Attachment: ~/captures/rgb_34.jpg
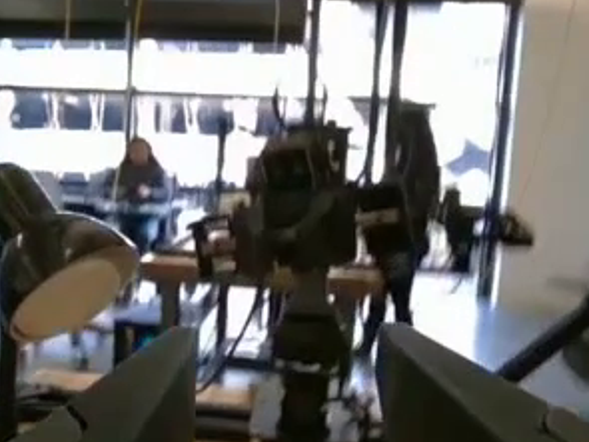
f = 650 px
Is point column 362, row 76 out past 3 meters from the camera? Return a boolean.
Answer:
True
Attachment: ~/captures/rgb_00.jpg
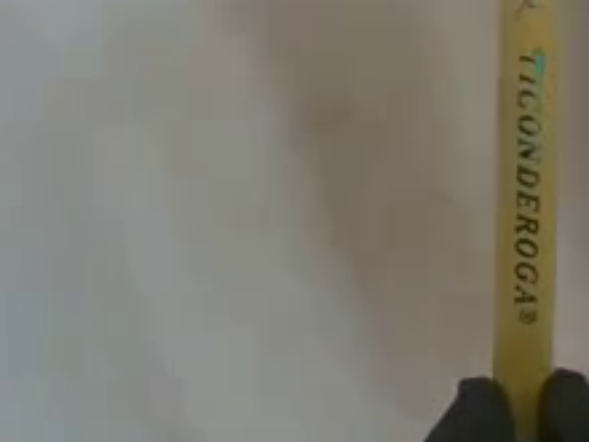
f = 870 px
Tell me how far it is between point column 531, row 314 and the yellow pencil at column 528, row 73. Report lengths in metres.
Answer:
Approx. 0.03 meters.
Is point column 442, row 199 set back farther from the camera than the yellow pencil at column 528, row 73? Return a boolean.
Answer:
True
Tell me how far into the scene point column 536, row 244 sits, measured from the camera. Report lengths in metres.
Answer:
Approx. 0.10 meters.
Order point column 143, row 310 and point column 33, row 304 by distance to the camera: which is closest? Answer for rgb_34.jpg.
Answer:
Point column 33, row 304.
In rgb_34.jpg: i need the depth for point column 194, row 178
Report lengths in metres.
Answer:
Approx. 4.83 meters.
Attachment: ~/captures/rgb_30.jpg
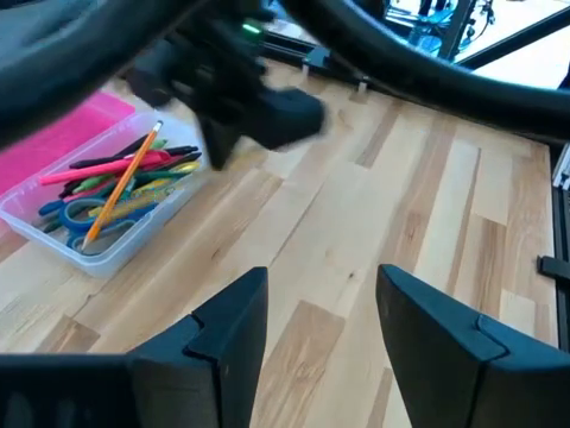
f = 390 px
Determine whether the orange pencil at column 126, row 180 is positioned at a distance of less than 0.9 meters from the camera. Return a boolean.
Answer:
True
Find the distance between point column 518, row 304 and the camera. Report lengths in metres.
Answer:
Approx. 0.38 meters.
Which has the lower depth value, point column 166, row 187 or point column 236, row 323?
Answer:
Point column 236, row 323.
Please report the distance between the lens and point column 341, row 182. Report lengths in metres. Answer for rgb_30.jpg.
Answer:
Approx. 0.49 meters.
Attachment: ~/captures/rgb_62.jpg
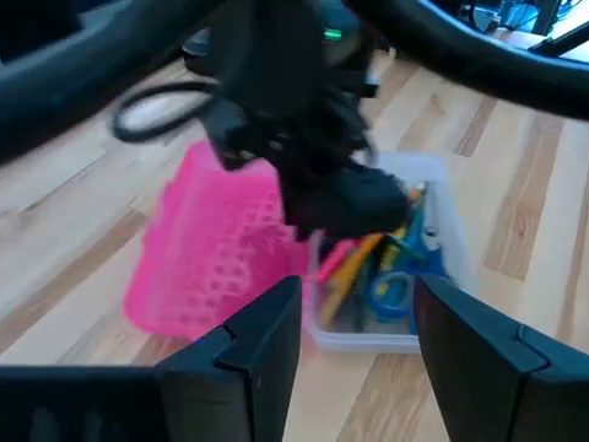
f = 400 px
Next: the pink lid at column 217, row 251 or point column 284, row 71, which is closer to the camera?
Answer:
Point column 284, row 71.
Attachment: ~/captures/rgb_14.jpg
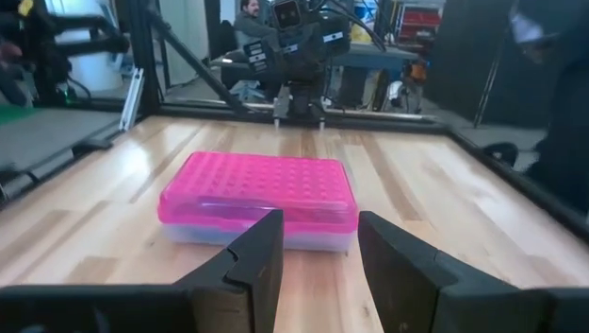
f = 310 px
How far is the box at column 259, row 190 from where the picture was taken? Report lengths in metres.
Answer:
Approx. 0.33 meters.
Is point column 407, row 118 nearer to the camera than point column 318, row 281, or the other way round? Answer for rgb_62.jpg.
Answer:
Point column 318, row 281.
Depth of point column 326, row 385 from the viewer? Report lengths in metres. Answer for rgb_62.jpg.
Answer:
Approx. 0.30 meters.
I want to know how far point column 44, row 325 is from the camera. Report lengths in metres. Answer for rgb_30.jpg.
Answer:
Approx. 0.32 meters.
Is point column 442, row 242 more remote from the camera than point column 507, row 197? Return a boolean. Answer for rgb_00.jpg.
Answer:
True
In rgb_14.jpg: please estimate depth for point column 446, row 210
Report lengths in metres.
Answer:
Approx. 0.44 meters.
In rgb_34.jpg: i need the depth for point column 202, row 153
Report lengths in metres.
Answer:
Approx. 4.80 meters.
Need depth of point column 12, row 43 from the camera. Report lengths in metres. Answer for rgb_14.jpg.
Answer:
Approx. 0.63 meters.
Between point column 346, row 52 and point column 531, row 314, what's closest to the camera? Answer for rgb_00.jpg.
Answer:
Point column 531, row 314.
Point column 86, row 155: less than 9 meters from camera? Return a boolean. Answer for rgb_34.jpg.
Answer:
True
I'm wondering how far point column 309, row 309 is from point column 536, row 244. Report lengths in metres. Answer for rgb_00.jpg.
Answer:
Approx. 0.08 meters.
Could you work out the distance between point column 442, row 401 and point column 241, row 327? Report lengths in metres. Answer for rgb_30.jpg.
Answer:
Approx. 0.04 meters.
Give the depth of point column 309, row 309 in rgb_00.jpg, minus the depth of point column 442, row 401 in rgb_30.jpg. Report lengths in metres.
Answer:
0.11 meters.
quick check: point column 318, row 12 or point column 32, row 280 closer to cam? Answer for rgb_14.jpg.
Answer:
Point column 32, row 280.
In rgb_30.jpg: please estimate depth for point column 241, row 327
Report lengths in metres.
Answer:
Approx. 0.07 meters.
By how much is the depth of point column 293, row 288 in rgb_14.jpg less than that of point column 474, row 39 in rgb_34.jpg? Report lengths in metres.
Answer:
4.23 meters.
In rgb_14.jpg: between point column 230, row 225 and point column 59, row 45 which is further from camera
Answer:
Point column 59, row 45.
